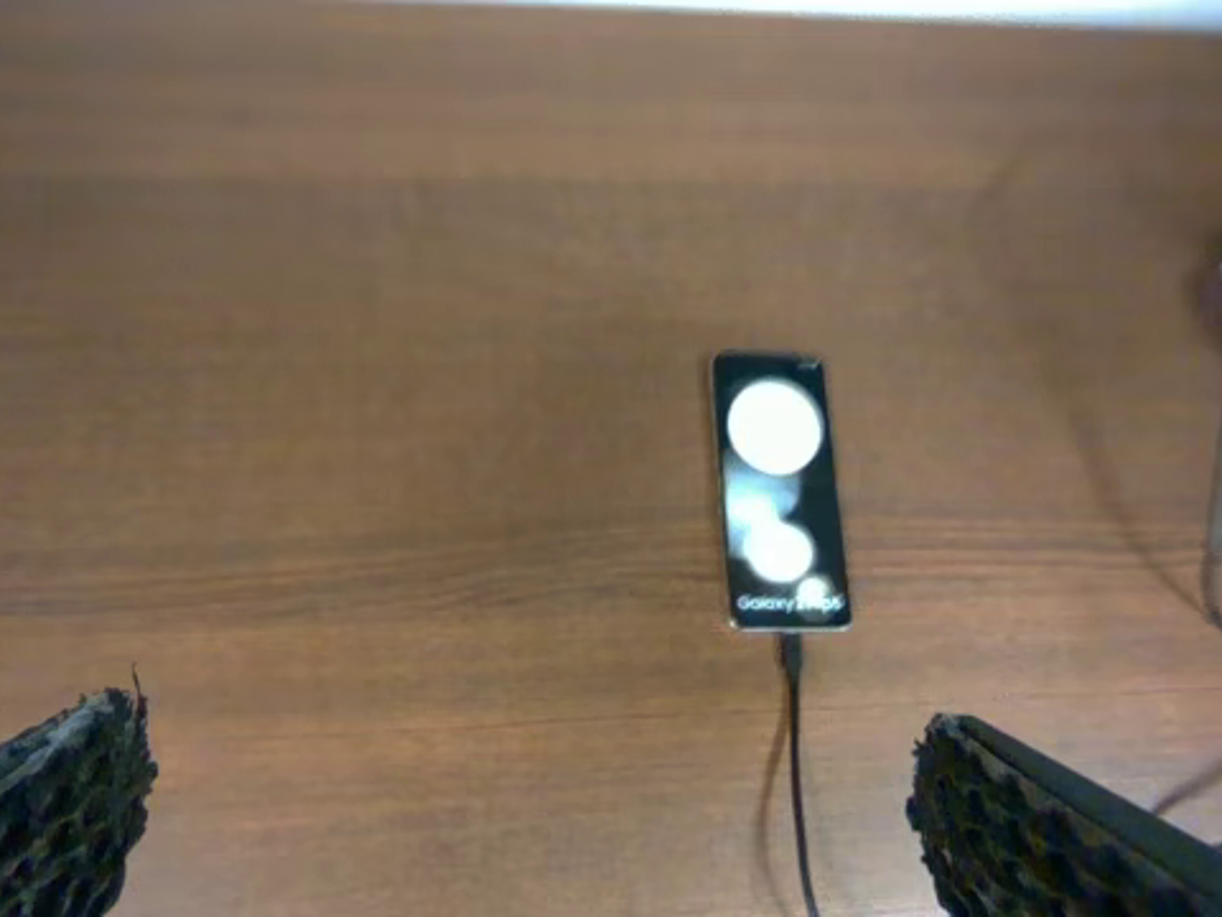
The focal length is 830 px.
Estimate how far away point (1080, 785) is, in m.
0.07
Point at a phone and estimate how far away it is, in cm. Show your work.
Position in the image: (770, 403)
Opposite edges: (770, 354), (792, 631)
Apparent span = sqrt((792 - 770)^2 + (631 - 354)^2) = 278 px
True span: about 16.7 cm
Depth = focal length * true span / apparent span = 830 * 16.7 / 278 = 49.9 cm
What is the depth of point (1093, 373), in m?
0.54
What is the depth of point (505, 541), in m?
0.46
